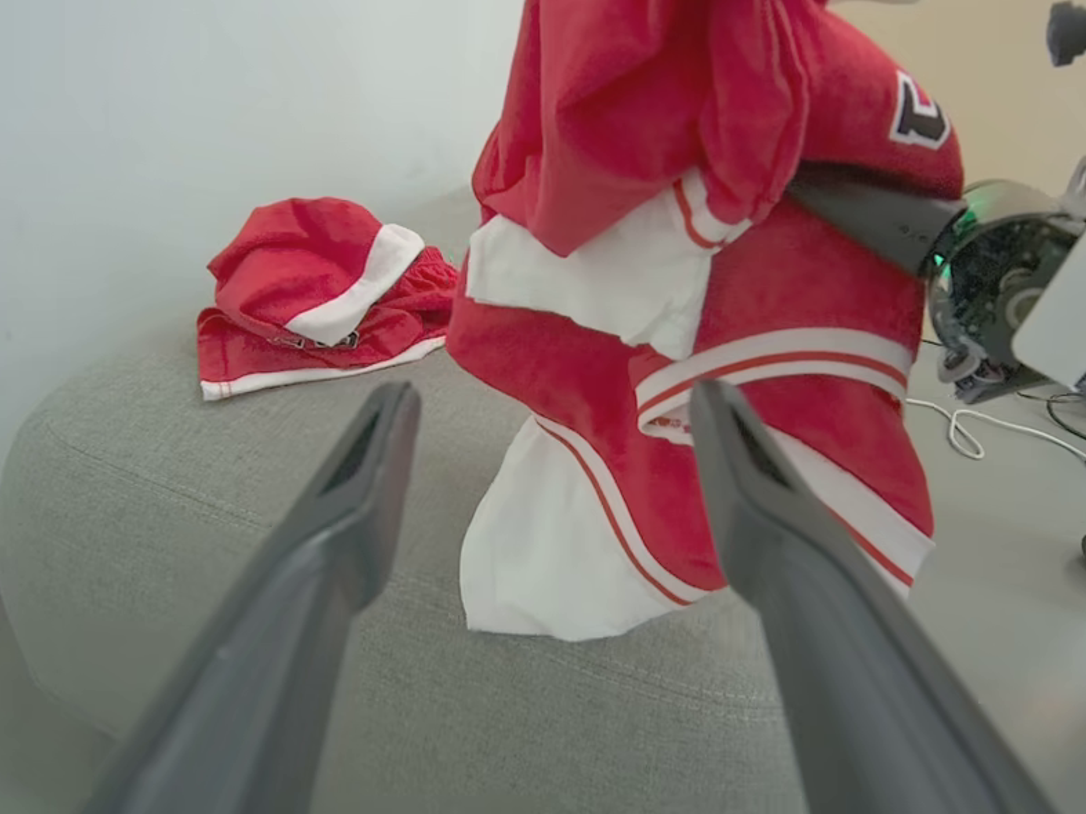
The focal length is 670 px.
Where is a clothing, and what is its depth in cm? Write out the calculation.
Position in the image: (337, 284)
Opposite edges: (207, 308), (447, 264)
Size in pixels = sqrt((447 - 207)^2 + (308 - 264)^2) = 244 px
True size: about 16.7 cm
Distance from the camera = focal length * true size / size in pixels = 670 * 16.7 / 244 = 45.9 cm
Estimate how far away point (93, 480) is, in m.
0.392
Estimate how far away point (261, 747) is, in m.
0.060
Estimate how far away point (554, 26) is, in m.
0.181
